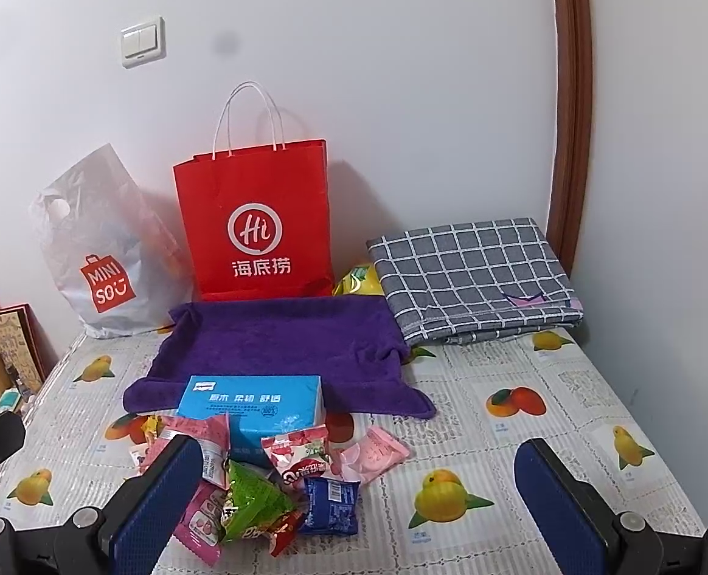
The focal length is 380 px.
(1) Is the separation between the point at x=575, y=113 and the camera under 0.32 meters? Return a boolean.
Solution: false
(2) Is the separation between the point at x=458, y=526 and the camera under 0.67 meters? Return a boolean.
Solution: true
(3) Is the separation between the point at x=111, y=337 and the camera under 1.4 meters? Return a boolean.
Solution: true
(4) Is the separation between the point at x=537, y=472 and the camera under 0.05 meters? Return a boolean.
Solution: false
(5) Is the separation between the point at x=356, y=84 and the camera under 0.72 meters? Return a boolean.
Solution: true
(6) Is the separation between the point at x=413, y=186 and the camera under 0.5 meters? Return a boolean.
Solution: false
